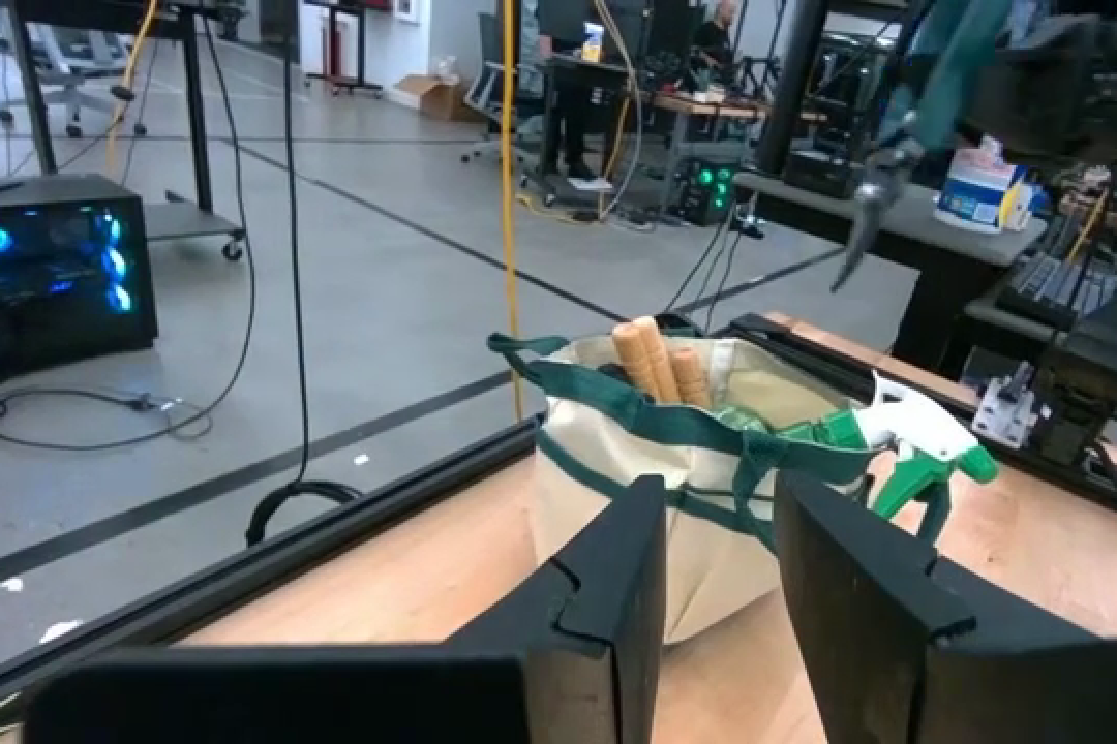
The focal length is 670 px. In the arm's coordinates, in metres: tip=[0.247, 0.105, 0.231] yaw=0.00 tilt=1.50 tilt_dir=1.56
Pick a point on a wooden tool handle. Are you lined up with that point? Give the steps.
Wooden tool handle: at (685, 364)
Spot straight below the gripper: below the picture
Offset right in the picture: about 0.030 m
Offset up in the picture: about 0.299 m
Picture right, in the arm's axes = (cos(yaw), sin(yaw)) = (cos(0.00), sin(0.00)) = (1.000, 0.000)
Picture up, in the arm's axes = (-sin(yaw), cos(yaw)) = (0.000, 1.000)
Move = offset right * picture right + offset up * picture up = 0.030 * (1.000, 0.000) + 0.299 * (0.000, 1.000) = (0.030, 0.299) m
Target = tip + move = (0.247, 0.105) + (0.030, 0.299) = (0.277, 0.404) m
Distance to move = sqrt(0.030^2 + 0.299^2) = 0.301 m
Lined up (within 0.02 m)? 0.301 >= 0.02, so no
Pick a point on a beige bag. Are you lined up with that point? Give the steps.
Beige bag: at (613, 437)
Spot straight below the gripper: below the picture
Offset right in the picture: about -0.009 m
Offset up in the picture: about 0.208 m
Picture right, in the arm's axes = (cos(yaw), sin(yaw)) = (cos(0.00), sin(0.00)) = (1.000, 0.000)
Picture up, in the arm's axes = (-sin(yaw), cos(yaw)) = (0.000, 1.000)
Move = offset right * picture right + offset up * picture up = -0.009 * (1.000, 0.000) + 0.208 * (0.000, 1.000) = (-0.009, 0.208) m
Target = tip + move = (0.247, 0.105) + (-0.009, 0.208) = (0.238, 0.313) m
Distance to move = sqrt((-0.009)^2 + 0.208^2) = 0.208 m
Lined up (within 0.02 m)? 0.208 >= 0.02, so no
